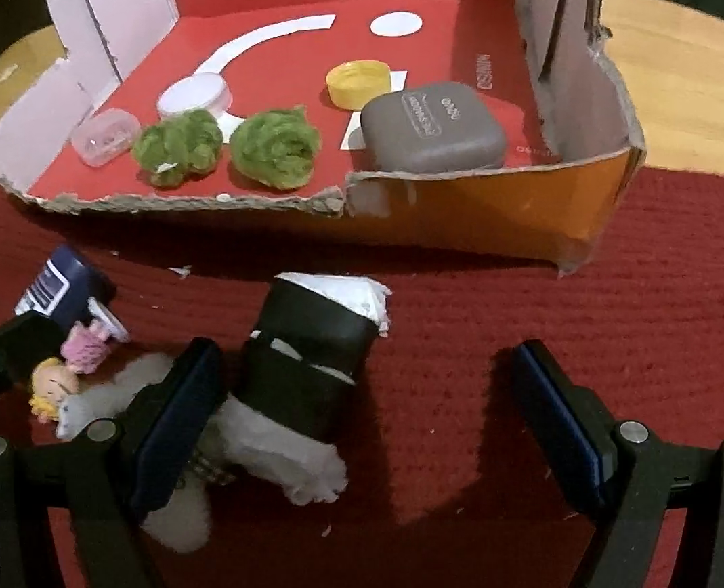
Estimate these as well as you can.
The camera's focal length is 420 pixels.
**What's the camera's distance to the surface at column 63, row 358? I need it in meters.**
0.123 m

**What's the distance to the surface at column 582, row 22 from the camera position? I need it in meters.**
0.125 m

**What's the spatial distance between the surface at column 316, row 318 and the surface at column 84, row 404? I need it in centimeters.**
8.1 cm

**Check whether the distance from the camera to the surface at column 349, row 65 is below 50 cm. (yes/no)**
yes

